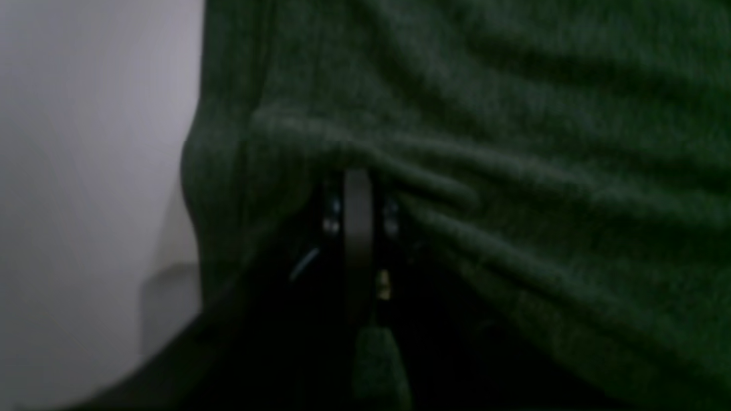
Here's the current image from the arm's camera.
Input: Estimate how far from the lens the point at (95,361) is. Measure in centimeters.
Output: Approximately 12 cm.
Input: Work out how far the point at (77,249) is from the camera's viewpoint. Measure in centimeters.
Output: Approximately 12 cm.
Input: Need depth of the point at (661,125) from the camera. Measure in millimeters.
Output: Approximately 131 mm.
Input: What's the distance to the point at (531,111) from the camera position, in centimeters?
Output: Approximately 13 cm.
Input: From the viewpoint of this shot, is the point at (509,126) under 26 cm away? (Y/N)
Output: Y.
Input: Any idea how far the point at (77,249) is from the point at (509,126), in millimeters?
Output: Approximately 161 mm.
